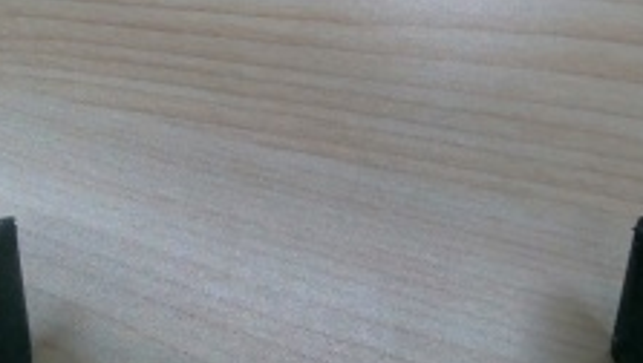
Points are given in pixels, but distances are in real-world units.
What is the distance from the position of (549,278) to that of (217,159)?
6.1cm

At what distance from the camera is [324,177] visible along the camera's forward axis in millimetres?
114

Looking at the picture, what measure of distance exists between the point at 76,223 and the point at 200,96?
1.33 inches

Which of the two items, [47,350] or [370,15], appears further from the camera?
[370,15]

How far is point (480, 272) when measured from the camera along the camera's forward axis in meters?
0.11

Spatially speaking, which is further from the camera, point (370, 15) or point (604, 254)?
point (370, 15)

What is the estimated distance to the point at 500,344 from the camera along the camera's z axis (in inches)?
3.99

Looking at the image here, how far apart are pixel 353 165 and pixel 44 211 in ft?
0.18

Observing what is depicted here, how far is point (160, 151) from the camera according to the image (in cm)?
11.4

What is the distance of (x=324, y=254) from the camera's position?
10.6 centimetres

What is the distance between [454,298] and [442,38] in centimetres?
5.6

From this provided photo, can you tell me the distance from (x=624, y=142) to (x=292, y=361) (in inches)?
2.94

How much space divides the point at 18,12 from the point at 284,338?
0.09 meters

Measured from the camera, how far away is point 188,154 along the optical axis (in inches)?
4.50

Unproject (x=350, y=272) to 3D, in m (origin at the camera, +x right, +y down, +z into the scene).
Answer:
(0.005, 0.015, 0.105)

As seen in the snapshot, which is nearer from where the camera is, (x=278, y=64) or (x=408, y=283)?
(x=408, y=283)

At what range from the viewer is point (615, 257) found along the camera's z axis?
11.0 cm

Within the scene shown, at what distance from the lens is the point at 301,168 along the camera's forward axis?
0.12 meters

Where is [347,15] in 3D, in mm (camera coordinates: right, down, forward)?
(5, -34, 133)

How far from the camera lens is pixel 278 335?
99mm

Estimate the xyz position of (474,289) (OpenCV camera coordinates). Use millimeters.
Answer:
(25, 18, 105)
